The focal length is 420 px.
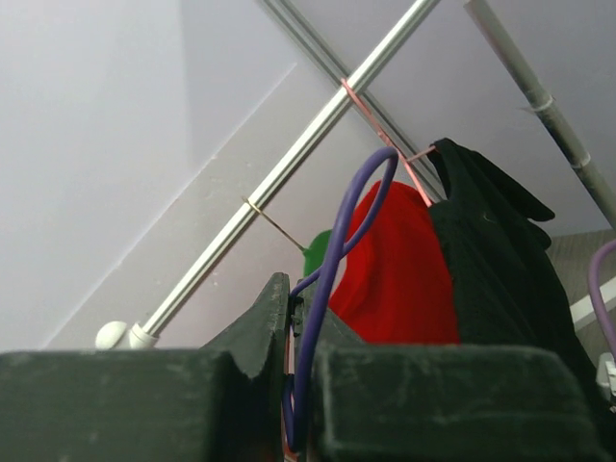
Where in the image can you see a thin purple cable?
(351, 208)

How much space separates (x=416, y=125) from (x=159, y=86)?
18.86 inches

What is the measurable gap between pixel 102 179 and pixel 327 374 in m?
0.59

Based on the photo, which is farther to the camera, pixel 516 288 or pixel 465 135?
pixel 465 135

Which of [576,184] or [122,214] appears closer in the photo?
[122,214]

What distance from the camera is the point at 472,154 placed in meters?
0.61

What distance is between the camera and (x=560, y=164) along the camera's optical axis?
28.58 inches

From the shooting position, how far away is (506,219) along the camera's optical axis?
1.982ft

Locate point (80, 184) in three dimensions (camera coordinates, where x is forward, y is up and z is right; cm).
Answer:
(53.7, 6.1, -30.0)

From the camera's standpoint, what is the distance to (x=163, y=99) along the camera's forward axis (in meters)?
0.61

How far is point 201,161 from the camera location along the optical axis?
0.63 m

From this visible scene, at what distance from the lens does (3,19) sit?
1.692 feet

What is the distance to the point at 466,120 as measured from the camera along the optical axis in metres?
0.76

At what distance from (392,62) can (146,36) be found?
41.2 centimetres

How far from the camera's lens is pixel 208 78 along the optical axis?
0.66m

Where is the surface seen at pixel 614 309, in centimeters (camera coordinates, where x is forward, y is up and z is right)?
(63.8, -11.9, 46.6)

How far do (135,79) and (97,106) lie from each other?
0.230 feet

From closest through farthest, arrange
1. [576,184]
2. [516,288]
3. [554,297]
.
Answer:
[516,288], [554,297], [576,184]
